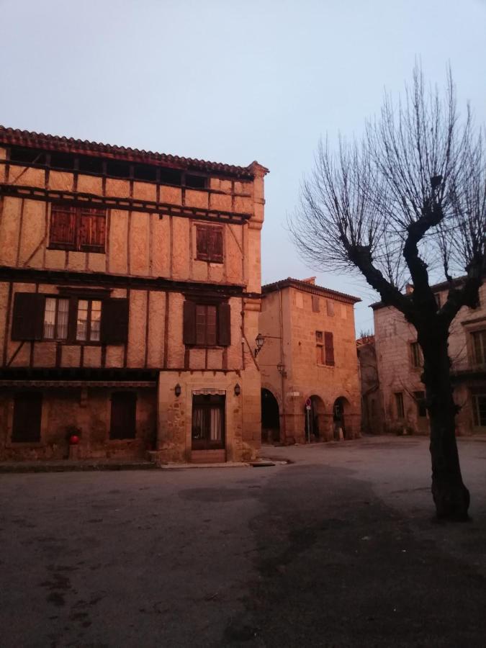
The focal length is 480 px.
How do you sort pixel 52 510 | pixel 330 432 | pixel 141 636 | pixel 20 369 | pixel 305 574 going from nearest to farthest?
pixel 141 636, pixel 305 574, pixel 52 510, pixel 20 369, pixel 330 432

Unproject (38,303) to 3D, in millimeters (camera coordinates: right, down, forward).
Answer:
(-6358, -638, 14914)

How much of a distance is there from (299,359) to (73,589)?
72.2ft

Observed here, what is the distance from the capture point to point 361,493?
872 cm

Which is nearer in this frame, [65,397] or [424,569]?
[424,569]

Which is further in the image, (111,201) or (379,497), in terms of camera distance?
(111,201)

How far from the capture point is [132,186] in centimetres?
1642

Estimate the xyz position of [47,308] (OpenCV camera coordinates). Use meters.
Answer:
(-6.19, -0.49, 15.16)

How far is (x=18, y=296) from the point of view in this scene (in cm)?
1478

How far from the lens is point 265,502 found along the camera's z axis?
26.8ft

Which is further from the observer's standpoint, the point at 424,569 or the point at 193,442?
the point at 193,442

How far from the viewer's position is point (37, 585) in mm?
4328

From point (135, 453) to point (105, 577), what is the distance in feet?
38.6

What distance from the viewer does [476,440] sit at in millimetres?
24562

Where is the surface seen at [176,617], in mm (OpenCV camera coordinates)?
(-512, 2243, 3666)

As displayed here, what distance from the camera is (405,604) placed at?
3.84 m

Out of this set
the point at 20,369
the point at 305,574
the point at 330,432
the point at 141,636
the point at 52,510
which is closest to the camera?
the point at 141,636

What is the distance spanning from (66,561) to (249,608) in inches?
88.6

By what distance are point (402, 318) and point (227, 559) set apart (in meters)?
27.8

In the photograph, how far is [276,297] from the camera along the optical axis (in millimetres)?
26797

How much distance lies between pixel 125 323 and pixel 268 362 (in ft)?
40.3

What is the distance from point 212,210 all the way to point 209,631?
49.4 ft

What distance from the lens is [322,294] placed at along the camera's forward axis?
92.1 ft
